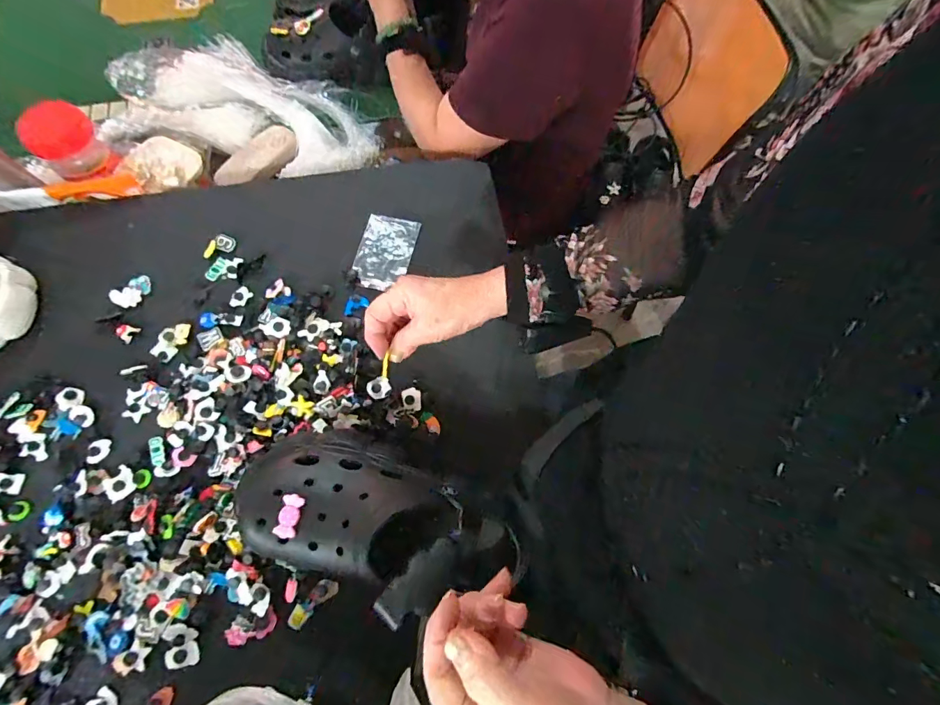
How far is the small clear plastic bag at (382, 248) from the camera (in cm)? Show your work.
Endpoints: (397, 218), (373, 290)
Actual size ~ 10.0 cm
Apparent size = sqrt((397 - 373)**2 + (290 - 218)**2) = 76 px
Focal length ~ 440 px
Depth = focal length * actual size / apparent size = 440 * 10.0 / 76 = 57.9 cm
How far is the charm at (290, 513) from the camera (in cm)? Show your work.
Endpoints: (295, 493), (281, 539)
Actual size ~ 4.1 cm
Apparent size = sqrt((295 - 281)**2 + (539 - 493)**2) = 48 px
Depth = focal length * actual size / apparent size = 440 * 4.1 / 48 = 37.6 cm
